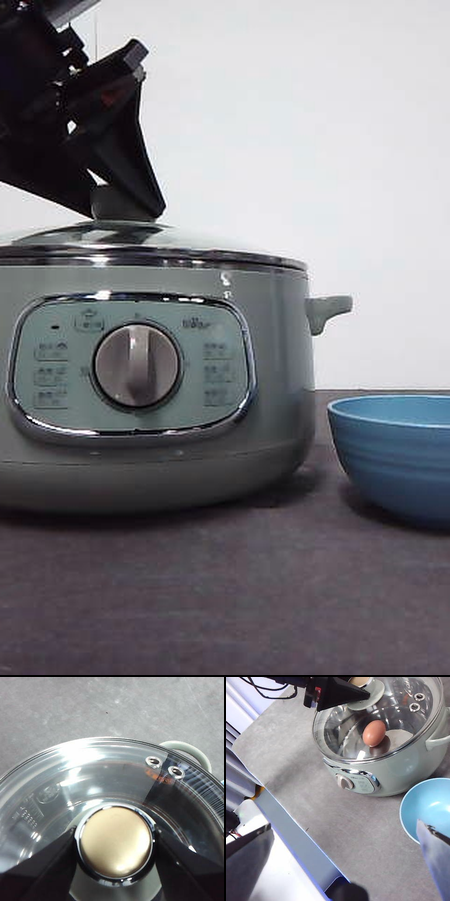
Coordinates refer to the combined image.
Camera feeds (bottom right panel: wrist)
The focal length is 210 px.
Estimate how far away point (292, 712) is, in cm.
73.7
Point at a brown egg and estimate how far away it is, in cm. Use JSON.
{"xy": [374, 733], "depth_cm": 41.9}
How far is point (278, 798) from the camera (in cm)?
56.1
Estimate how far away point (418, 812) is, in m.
0.38
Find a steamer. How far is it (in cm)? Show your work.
Pixel: (390, 768)
Edge pixels: (329, 771), (444, 701)
Apparent size = √((444 − 329)² + (771 − 701)²) = 135 px
True size ≈ 21.8 cm
Depth = focal length × true size / apparent size = 210 × 21.8 / 135 = 33.9 cm
